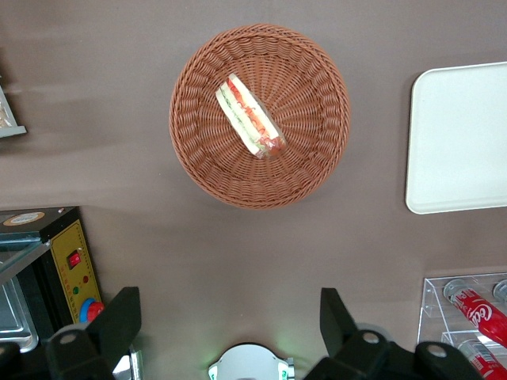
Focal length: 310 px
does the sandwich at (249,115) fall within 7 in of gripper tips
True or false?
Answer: False.
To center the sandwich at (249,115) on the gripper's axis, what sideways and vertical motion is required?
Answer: Right 0.2 in and up 4.7 in.
